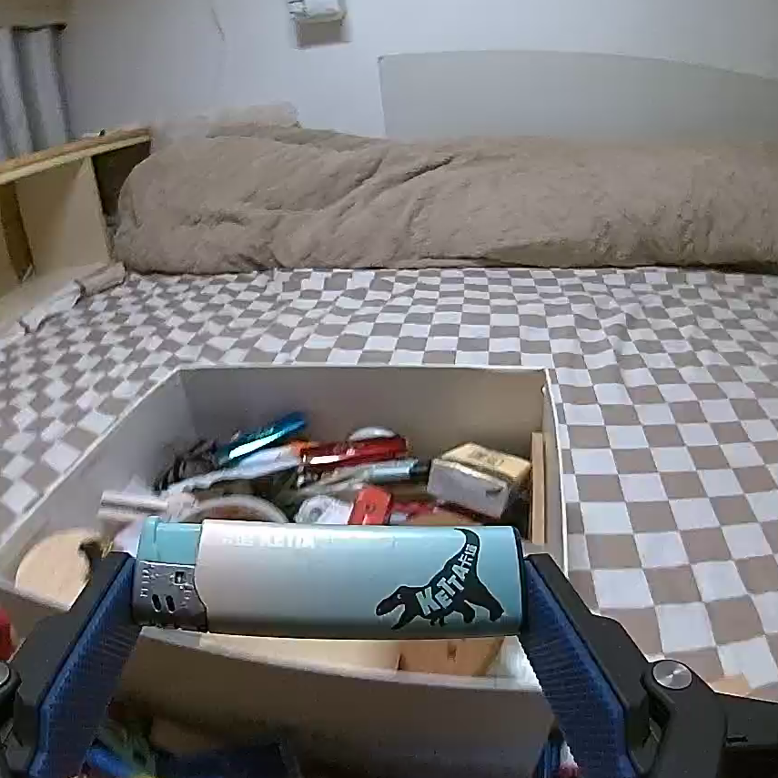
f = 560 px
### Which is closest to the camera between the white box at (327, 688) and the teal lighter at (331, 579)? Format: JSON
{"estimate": "teal lighter"}

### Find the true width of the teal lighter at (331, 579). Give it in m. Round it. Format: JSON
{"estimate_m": 0.02}

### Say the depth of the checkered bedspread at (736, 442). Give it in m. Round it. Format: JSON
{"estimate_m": 0.45}

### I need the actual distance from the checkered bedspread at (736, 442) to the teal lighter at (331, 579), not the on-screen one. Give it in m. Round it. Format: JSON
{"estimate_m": 0.52}

